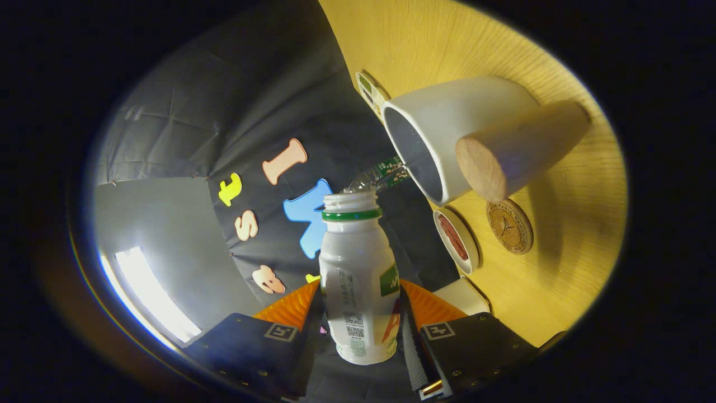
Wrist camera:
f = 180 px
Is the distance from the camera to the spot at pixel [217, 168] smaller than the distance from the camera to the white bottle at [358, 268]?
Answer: No
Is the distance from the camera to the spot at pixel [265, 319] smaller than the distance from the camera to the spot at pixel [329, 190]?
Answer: Yes
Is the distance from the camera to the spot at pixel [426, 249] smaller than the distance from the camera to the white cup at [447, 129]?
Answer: No
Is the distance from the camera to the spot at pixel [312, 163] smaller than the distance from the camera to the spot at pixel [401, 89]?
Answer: No
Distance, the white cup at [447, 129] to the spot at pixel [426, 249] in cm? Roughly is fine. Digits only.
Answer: 73
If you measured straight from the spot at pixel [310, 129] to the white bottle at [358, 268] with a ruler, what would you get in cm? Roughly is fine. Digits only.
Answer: 84
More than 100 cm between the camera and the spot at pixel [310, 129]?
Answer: No
